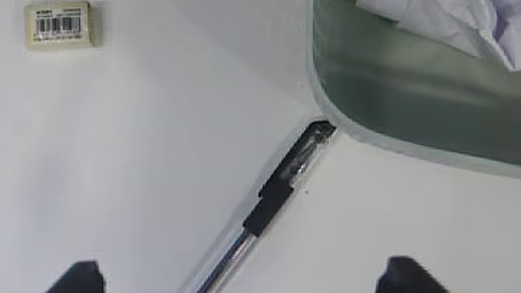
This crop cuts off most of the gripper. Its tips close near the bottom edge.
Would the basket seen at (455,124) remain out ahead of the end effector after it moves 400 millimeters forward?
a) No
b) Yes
a
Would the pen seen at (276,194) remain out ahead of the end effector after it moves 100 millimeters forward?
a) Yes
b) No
a
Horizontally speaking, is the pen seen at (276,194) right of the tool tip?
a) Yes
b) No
a
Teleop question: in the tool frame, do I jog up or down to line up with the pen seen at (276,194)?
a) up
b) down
b
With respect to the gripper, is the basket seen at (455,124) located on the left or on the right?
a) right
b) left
a
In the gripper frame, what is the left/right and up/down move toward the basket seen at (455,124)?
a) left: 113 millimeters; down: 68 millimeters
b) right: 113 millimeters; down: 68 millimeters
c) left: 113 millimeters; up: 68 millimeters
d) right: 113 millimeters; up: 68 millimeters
b
